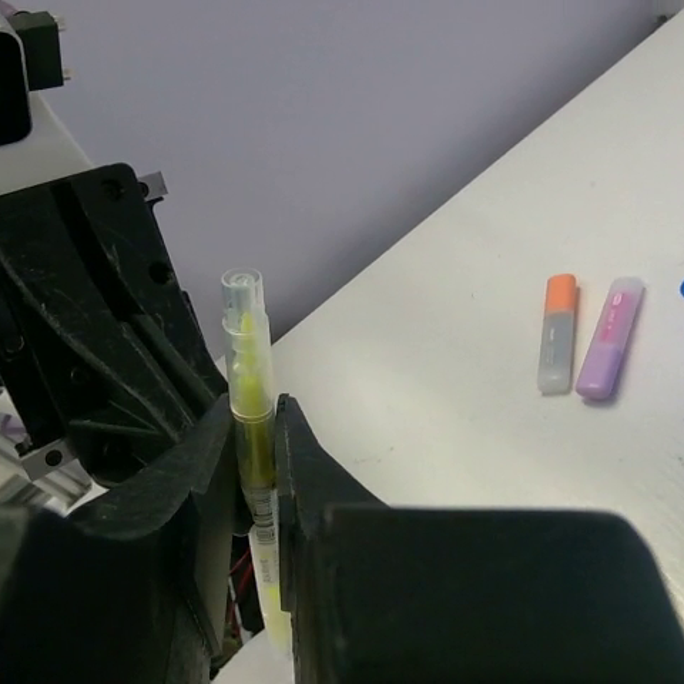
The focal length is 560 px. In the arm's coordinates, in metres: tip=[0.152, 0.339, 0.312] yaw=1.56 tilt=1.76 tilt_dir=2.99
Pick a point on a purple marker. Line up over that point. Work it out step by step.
Purple marker: pixel (600, 369)
Going straight down, the gripper lands: below the image
Offset right in the image ≈ 0.100 m
Offset up in the image ≈ 0.207 m
Image right, in the arm's axes = (cos(yaw), sin(yaw)) = (cos(1.56), sin(1.56)) = (0.011, 1.000)
Image up, in the arm's axes = (-sin(yaw), cos(yaw)) = (-1.000, 0.011)
Move = offset right × image right + offset up × image up = 0.100 × (0.011, 1.000) + 0.207 × (-1.000, 0.011) = (-0.206, 0.102) m
Target = tip + move = (0.152, 0.339) + (-0.206, 0.102) = (-0.054, 0.441) m
Distance to move = √((-0.206)² + 0.102²) = 0.230 m
Already lined up (within 0.02 m)? 0.230 ≥ 0.02, so no
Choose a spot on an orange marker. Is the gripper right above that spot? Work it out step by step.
Orange marker: pixel (559, 321)
Going straight down, the gripper lands: below the image
Offset right in the image ≈ 0.095 m
Offset up in the image ≈ 0.272 m
Image right, in the arm's axes = (cos(yaw), sin(yaw)) = (cos(1.56), sin(1.56)) = (0.011, 1.000)
Image up, in the arm's axes = (-sin(yaw), cos(yaw)) = (-1.000, 0.011)
Move = offset right × image right + offset up × image up = 0.095 × (0.011, 1.000) + 0.272 × (-1.000, 0.011) = (-0.271, 0.098) m
Target = tip + move = (0.152, 0.339) + (-0.271, 0.098) = (-0.119, 0.437) m
Distance to move = √((-0.271)² + 0.098²) = 0.288 m
Lined up (within 0.02 m)? 0.288 ≥ 0.02, so no
